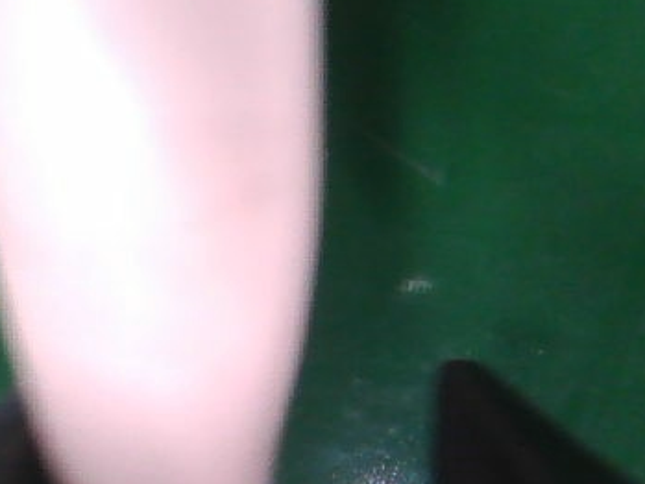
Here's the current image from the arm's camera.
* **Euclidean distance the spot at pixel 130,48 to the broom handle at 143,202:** 1.6 cm.
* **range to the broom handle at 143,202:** 9.7 cm.
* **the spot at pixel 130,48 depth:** 9.3 cm.
